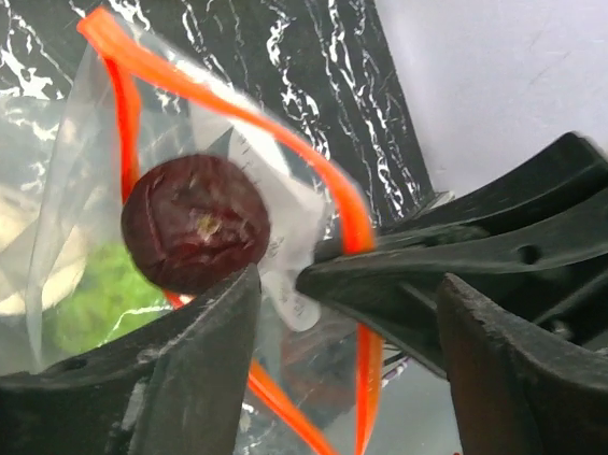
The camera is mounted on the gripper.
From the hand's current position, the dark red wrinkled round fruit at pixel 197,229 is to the left.
